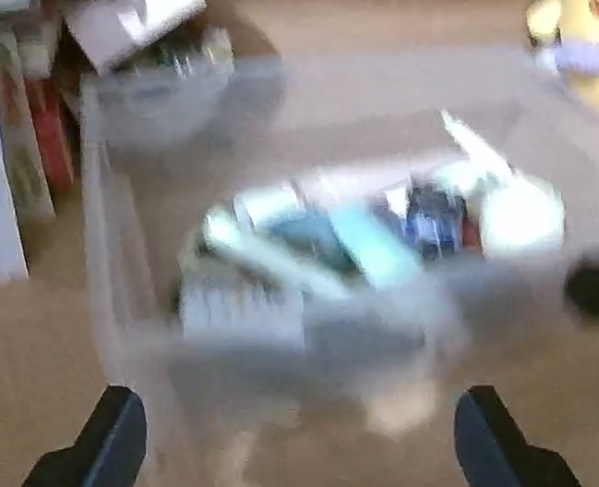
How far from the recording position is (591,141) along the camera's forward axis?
0.280 metres

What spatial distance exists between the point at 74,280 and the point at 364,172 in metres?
0.170

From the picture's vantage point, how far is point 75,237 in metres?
0.289

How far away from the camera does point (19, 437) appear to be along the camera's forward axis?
20.0 cm

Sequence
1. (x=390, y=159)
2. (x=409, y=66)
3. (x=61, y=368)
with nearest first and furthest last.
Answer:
1. (x=61, y=368)
2. (x=409, y=66)
3. (x=390, y=159)

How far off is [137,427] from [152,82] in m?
0.196

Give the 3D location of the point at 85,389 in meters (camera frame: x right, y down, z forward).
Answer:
(-0.090, 0.061, 0.220)

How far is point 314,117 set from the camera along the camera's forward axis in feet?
1.011

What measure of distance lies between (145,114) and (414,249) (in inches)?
5.79

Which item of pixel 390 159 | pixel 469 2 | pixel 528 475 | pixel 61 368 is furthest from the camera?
pixel 469 2

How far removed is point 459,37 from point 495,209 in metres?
0.275

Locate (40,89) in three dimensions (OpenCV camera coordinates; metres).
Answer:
(-0.133, -0.080, 0.263)

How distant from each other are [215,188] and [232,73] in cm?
7.1

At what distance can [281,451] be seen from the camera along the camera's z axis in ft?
0.675

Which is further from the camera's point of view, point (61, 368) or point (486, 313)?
point (61, 368)

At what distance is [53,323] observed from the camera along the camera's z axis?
0.804ft

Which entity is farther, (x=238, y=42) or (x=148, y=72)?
(x=238, y=42)

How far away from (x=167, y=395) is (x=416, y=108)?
23.1 cm

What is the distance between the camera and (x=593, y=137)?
27.8 cm

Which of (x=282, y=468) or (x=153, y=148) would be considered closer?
(x=282, y=468)

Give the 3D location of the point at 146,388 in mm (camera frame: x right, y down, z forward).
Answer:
(-45, 43, 160)

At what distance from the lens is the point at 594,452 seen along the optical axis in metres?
0.204

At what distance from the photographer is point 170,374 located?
160mm
